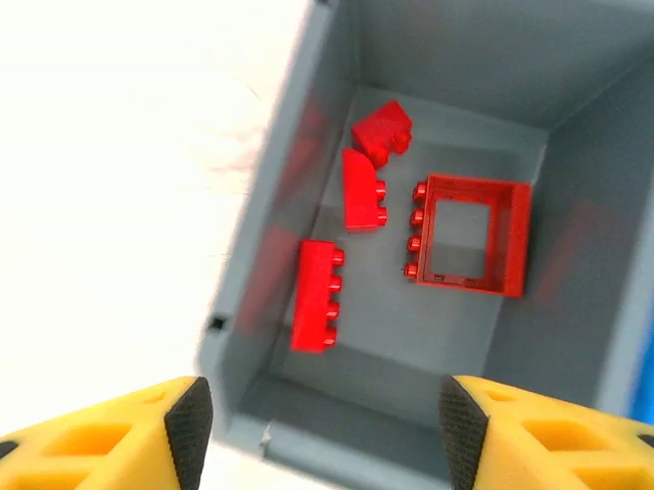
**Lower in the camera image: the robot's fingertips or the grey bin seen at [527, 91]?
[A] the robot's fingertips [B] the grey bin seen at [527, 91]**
A

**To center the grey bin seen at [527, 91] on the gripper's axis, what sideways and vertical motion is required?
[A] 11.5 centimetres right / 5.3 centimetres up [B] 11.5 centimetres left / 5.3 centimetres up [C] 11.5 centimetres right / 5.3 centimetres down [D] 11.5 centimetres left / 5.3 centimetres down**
A

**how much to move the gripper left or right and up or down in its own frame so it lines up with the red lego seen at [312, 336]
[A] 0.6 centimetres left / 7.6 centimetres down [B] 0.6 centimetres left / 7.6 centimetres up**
A

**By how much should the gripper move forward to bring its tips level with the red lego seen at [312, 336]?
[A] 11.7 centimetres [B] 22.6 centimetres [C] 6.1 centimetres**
A

